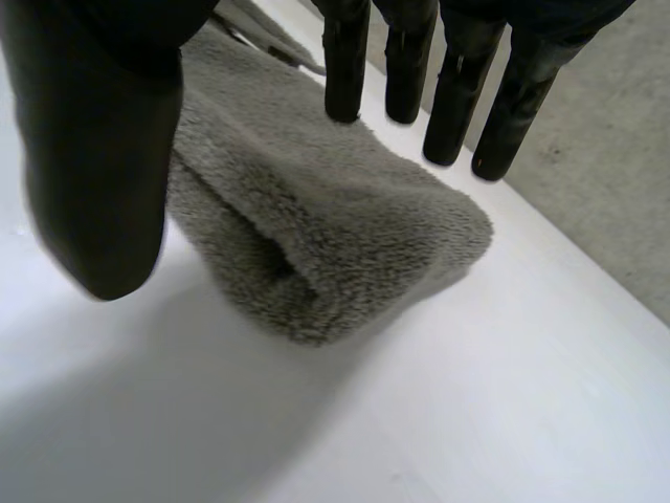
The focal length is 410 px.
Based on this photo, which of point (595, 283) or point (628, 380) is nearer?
point (628, 380)

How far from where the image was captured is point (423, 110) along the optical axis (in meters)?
0.667

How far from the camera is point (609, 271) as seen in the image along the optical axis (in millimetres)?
578

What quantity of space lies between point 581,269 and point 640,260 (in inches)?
4.27

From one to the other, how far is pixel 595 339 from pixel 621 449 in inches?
5.06

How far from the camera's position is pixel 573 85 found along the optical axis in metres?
0.557

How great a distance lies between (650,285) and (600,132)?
0.219 metres

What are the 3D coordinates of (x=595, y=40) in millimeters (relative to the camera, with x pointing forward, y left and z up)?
(533, -345, 271)

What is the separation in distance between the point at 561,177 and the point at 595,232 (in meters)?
0.090

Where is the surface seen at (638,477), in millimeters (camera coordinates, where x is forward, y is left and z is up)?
(246, -184, -138)

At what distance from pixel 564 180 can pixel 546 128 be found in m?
0.079

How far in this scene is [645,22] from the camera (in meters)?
0.502

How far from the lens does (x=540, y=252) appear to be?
48.6 centimetres

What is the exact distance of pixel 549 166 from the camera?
595 millimetres

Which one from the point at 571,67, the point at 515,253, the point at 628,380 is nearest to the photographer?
the point at 628,380

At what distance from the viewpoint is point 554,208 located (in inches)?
23.69

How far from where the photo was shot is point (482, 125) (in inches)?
25.03

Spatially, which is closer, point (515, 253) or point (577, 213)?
point (515, 253)

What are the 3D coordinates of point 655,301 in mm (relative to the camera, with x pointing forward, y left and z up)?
(556, -442, -72)

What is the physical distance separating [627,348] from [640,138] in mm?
298

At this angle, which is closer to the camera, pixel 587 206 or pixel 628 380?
pixel 628 380

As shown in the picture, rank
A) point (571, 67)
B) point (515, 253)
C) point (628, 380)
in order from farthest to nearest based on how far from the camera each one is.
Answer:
point (571, 67), point (515, 253), point (628, 380)

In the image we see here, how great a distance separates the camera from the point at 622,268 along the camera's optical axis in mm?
570
